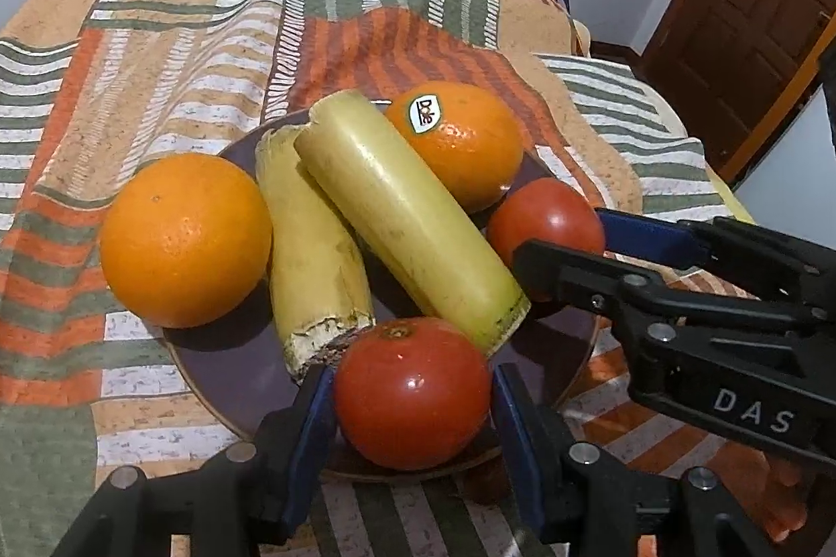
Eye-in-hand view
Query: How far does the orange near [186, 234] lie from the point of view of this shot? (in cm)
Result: About 11.0 centimetres
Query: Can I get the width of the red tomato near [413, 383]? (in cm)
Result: About 4.3 centimetres
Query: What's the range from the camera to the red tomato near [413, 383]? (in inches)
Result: About 4.0 inches
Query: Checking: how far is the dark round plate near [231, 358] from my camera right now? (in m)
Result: About 0.136 metres
